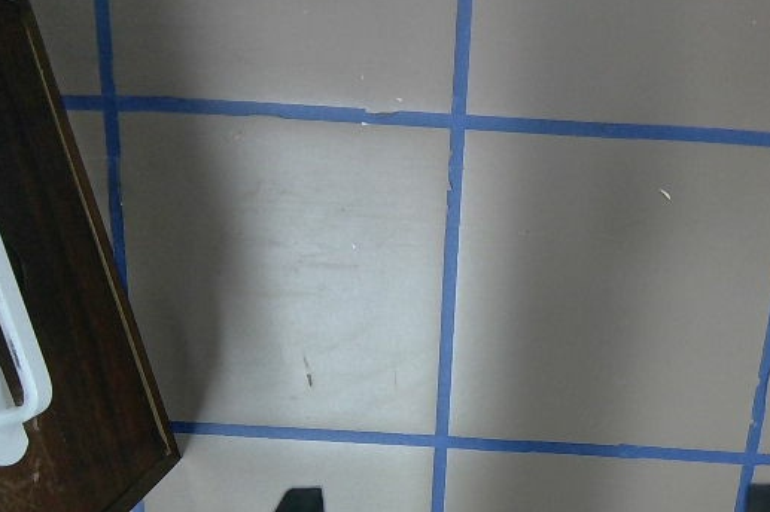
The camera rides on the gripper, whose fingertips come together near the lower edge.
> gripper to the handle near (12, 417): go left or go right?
left
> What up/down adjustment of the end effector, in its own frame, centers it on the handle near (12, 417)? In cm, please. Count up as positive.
-4.2
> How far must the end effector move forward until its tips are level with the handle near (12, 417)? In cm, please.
17.9
